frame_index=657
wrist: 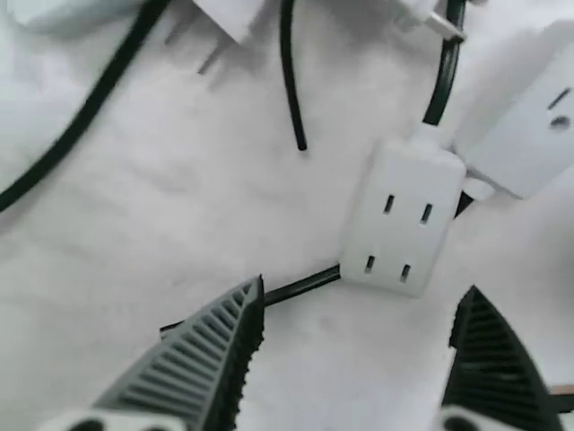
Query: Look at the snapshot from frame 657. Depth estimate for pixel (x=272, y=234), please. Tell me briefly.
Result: The camera sees pixel (x=272, y=234) at a depth of 15.8 centimetres.
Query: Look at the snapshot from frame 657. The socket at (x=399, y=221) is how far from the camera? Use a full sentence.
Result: Along the camera's viewing axis, the socket at (x=399, y=221) is 14.0 centimetres out.
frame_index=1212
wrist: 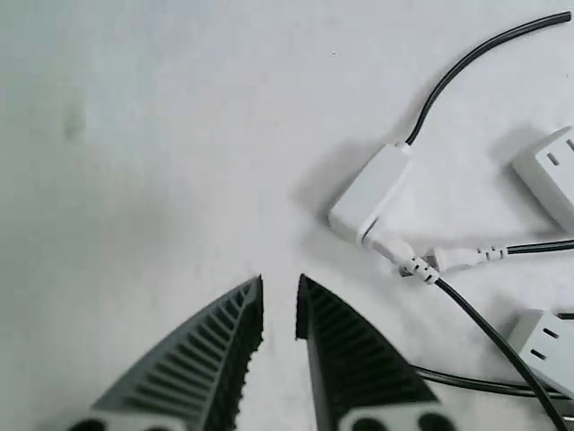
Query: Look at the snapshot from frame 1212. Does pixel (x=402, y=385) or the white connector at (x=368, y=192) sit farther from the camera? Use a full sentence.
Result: Looking at pixel (x=402, y=385) and the white connector at (x=368, y=192), the one further back is the white connector at (x=368, y=192).
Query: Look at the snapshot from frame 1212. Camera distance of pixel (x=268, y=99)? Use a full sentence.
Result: Relative to the camera, pixel (x=268, y=99) sits at a depth of 23.7 centimetres.
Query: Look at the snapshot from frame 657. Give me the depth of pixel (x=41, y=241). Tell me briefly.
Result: In camera coordinates, pixel (x=41, y=241) has a depth of 15.8 centimetres.
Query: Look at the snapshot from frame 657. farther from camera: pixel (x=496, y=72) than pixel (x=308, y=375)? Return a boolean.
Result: False
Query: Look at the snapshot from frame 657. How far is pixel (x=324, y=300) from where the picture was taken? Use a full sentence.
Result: The distance from the camera to pixel (x=324, y=300) comes out to 17.0 centimetres.
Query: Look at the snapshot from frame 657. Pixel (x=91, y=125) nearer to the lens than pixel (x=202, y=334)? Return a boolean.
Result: False
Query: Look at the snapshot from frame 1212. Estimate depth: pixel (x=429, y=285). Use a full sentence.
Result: From the look of it, pixel (x=429, y=285) is 22.0 centimetres from the camera.
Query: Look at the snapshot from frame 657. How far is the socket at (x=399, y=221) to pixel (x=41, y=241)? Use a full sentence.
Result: distance from the socket at (x=399, y=221) to pixel (x=41, y=241) is roughly 13.5 centimetres
